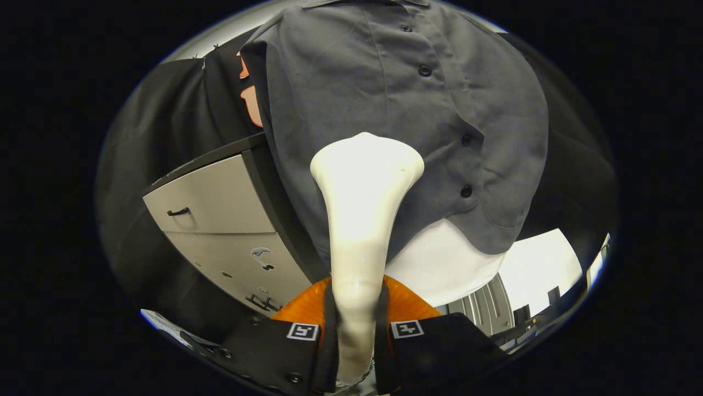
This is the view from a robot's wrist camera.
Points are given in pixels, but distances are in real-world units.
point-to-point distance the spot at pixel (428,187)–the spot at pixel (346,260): 15.1 centimetres.
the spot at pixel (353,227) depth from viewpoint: 11.6 centimetres.
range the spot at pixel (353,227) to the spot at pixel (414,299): 6.7 centimetres.
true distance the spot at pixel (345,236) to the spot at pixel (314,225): 13.3 centimetres.
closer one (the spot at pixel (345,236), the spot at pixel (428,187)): The spot at pixel (345,236).
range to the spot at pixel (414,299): 9.4 centimetres.
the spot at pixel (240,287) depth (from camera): 51.0 centimetres.
